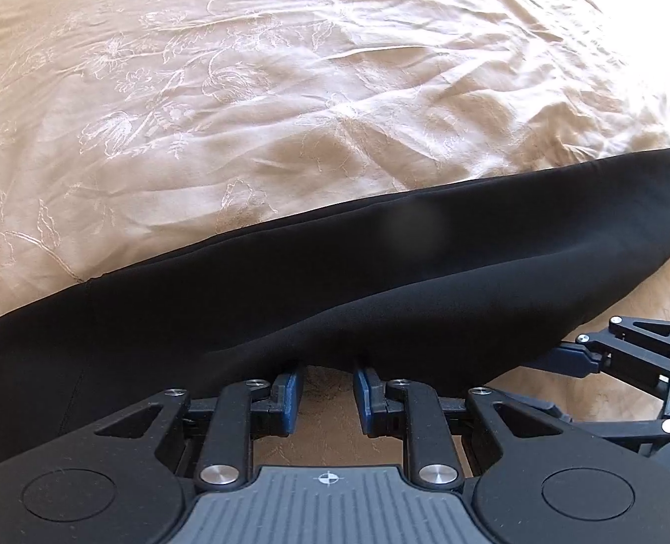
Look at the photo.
So how far away from us is the surface at x=175, y=288 in this picture, in cm? Number only. 18.7
Are the camera and the surface at x=324, y=99 separated by more than 40 centimeters? Reply YES or NO. NO.
Find the distance between the surface at x=545, y=209 and the camera. I need it in cm. Number only. 24.6
